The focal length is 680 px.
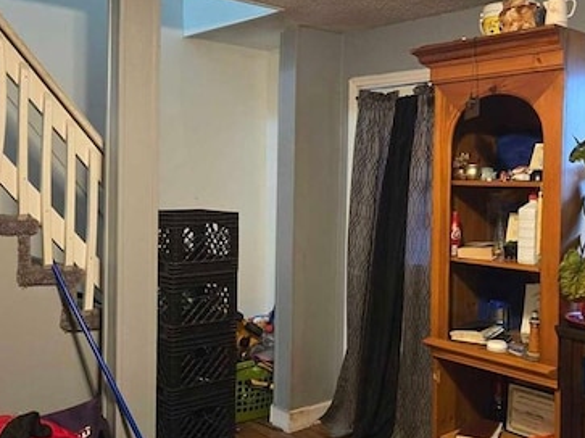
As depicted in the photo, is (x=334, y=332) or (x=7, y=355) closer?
(x=7, y=355)

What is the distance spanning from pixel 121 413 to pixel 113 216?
79cm

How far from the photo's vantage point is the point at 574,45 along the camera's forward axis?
2.37 metres

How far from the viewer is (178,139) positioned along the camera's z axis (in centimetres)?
430

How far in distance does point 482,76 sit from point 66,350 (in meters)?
1.97

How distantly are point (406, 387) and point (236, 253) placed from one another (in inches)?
48.7

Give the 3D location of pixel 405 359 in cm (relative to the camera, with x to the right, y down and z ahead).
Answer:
(59, 74, 357)

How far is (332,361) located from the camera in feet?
13.3

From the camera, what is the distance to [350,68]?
394 cm

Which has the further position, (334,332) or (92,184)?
(334,332)

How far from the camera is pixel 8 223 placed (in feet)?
8.71

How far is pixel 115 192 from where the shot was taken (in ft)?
9.18

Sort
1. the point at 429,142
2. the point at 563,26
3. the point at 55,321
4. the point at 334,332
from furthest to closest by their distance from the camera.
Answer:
the point at 334,332 > the point at 429,142 > the point at 55,321 > the point at 563,26

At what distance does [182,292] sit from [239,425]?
1.42 m

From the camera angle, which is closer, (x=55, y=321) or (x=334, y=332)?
(x=55, y=321)

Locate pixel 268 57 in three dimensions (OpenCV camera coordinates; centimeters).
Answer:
(-16, -112, 471)

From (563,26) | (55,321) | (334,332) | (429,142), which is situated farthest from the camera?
(334,332)

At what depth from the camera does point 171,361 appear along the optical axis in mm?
2899

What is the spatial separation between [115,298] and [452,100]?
62.3 inches

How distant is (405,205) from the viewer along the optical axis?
3.58m

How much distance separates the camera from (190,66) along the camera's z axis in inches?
170

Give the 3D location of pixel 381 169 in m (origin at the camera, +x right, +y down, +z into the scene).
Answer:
(0.48, -0.27, 3.70)

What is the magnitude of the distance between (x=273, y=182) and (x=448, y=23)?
1.79 m
